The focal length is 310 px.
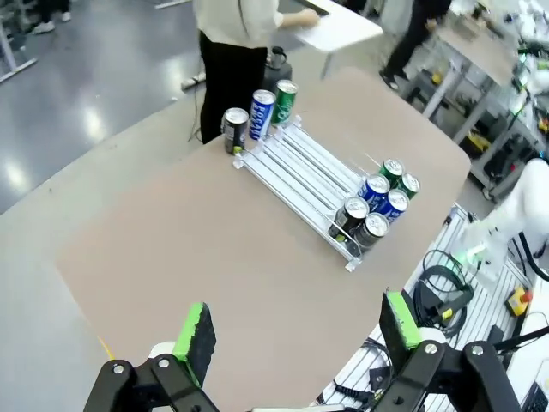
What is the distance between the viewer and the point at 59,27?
2455 millimetres

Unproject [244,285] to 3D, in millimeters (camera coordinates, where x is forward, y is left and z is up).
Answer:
(615, 61, -153)

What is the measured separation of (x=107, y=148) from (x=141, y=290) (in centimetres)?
155.0

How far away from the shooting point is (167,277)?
59.2cm

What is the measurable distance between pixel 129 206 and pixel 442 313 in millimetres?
864

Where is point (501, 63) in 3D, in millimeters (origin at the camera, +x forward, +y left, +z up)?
(1741, -1754, 1130)

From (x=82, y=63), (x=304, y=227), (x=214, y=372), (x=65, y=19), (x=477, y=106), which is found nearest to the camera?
(x=214, y=372)

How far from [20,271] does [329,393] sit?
1647 millimetres

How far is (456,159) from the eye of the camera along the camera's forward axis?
94.9cm

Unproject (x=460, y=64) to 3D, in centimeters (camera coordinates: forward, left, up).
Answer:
(183.3, -137.6, 106.9)

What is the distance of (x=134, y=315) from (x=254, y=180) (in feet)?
1.340

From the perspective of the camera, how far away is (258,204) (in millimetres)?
712

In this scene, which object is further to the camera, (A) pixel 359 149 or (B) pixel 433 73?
(B) pixel 433 73

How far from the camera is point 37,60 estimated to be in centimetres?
213.5

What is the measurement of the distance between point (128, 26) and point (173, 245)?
3.014 meters

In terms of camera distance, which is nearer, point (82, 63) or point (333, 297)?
point (333, 297)

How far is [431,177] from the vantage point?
872 mm

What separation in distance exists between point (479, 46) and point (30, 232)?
10.862 feet

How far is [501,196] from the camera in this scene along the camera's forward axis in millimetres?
2137

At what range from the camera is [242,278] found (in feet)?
2.036

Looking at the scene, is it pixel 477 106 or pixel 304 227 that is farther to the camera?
pixel 477 106

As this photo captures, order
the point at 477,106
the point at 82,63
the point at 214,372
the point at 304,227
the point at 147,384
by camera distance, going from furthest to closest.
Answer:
the point at 82,63 > the point at 477,106 > the point at 304,227 > the point at 214,372 > the point at 147,384

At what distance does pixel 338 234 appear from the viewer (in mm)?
664
